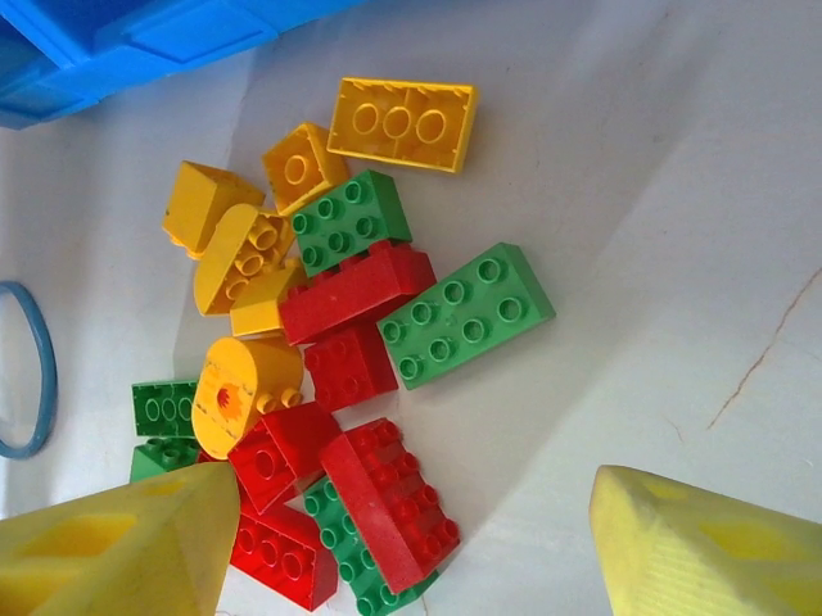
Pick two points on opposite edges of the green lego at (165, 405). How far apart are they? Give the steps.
Actual size ≈ 3.2 cm
Edges: (165, 381), (165, 435)
Size in pixels = 435 - 381 = 54 px
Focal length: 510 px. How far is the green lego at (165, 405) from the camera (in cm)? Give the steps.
Distance from the camera = focal length × actual size / size in pixels = 510 × 3.2 / 54 = 30.2 cm
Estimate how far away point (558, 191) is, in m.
0.190
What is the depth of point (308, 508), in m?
0.230
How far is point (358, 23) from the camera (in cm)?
23.5
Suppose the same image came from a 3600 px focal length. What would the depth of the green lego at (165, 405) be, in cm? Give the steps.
Distance from the camera = focal length × actual size / size in pixels = 3600 × 3.2 / 54 = 213.3 cm
